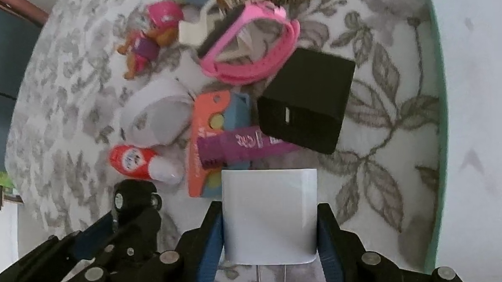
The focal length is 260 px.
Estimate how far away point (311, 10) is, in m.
0.18
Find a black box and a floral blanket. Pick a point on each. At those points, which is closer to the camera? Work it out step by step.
Black box: pixel (301, 108), depth ~ 11.8 cm
Floral blanket: pixel (380, 185), depth ~ 13.9 cm
Comparison: 11.8 < 13.9
Closer: black box
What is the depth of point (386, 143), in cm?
14.3
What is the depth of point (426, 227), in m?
0.12
